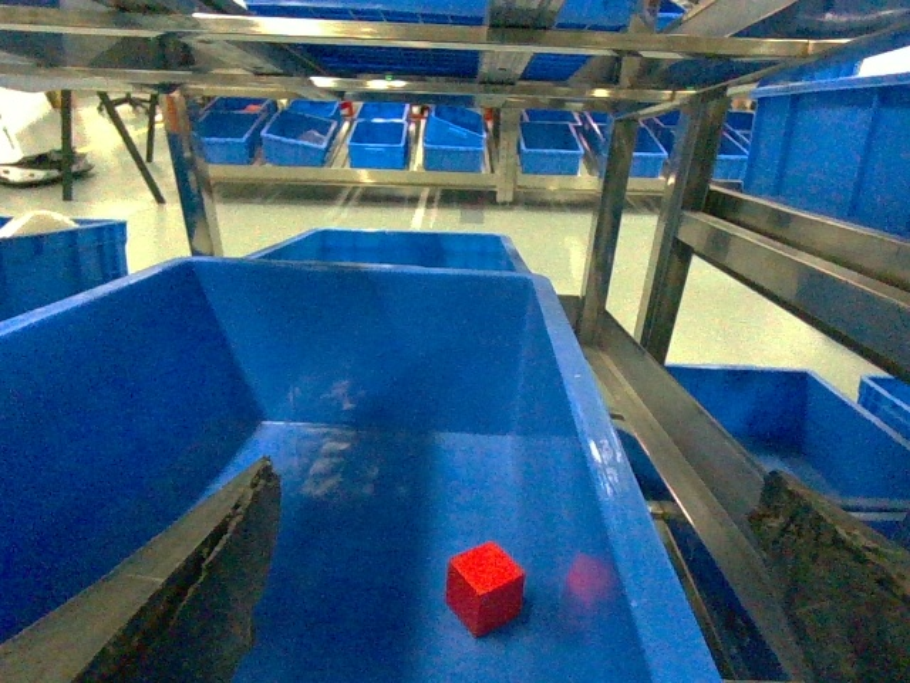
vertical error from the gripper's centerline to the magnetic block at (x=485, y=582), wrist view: 224 millimetres down
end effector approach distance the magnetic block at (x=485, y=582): 154 millimetres
